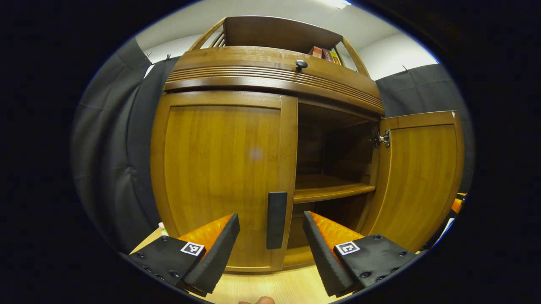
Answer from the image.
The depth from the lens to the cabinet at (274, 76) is 0.221 metres.
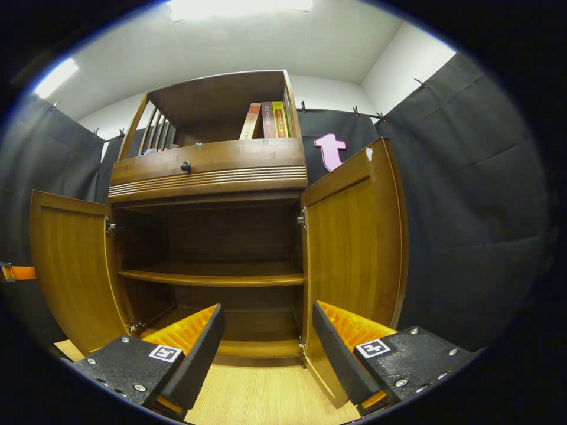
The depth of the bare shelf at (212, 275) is 0.475 metres.
